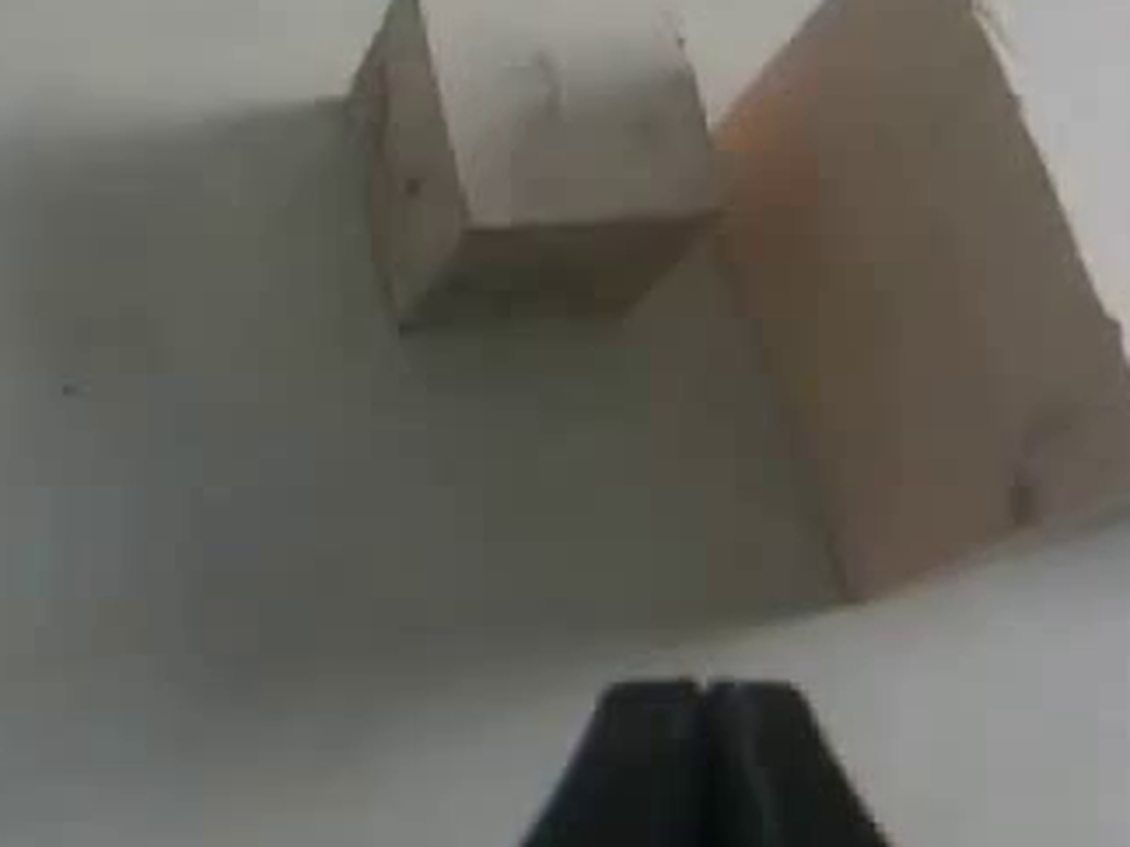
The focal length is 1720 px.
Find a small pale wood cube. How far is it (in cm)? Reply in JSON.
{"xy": [523, 106], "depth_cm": 23.0}
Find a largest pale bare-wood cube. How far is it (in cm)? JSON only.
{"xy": [1121, 194], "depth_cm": 21.0}
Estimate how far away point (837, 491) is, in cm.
26.5
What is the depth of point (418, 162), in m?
0.24
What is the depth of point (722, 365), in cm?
27.2
